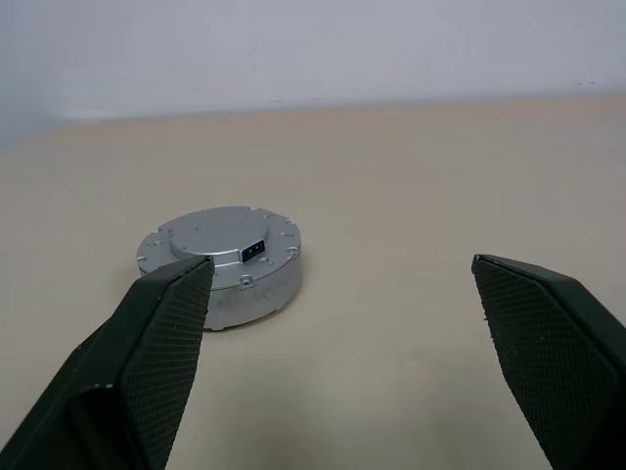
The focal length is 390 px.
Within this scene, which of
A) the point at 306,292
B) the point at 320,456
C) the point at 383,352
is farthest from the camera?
the point at 306,292

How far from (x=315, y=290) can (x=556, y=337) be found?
16.1 cm

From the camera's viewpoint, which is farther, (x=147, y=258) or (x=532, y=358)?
(x=147, y=258)

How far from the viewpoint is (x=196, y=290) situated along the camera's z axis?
0.292 ft

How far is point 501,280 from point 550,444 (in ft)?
0.109

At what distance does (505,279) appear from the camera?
8.6cm

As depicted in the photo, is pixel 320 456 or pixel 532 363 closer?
pixel 532 363

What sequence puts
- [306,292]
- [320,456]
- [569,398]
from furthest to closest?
[306,292] > [320,456] > [569,398]

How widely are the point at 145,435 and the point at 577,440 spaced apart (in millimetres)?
71

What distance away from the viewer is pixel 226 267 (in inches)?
7.74

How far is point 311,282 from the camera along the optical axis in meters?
0.230

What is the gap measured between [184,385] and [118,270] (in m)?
0.201

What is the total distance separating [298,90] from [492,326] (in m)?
0.651

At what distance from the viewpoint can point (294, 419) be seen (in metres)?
0.141

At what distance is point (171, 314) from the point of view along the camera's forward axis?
72mm

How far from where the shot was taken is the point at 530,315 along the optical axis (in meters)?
0.076

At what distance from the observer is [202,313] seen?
0.095 meters

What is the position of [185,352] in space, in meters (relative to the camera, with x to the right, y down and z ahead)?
(-0.027, 0.024, 0.080)

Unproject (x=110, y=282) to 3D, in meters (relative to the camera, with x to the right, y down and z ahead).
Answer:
(-0.128, 0.030, 0.242)

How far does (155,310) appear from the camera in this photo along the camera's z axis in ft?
0.218

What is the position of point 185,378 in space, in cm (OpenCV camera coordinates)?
(-2.7, 3.0, 8.0)

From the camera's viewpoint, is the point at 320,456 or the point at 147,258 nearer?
the point at 320,456
